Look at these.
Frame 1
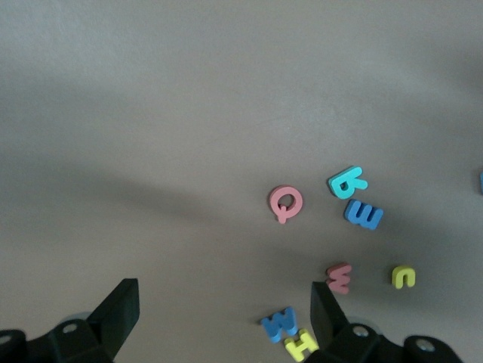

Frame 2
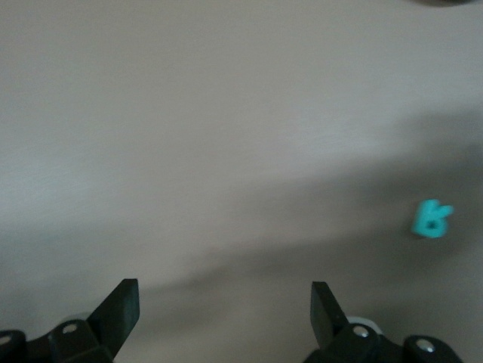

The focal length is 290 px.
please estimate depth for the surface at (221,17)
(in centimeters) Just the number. 26.0
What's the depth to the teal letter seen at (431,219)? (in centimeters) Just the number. 27.5
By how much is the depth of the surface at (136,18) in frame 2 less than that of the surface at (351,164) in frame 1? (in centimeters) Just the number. 5.1
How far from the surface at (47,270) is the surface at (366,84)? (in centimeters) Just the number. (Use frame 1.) 36.7
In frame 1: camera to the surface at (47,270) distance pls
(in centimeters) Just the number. 29.3
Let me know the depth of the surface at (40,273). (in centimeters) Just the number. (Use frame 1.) 29.3
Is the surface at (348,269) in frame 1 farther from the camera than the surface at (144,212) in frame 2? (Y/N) Y
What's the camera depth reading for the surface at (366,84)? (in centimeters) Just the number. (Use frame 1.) 28.2
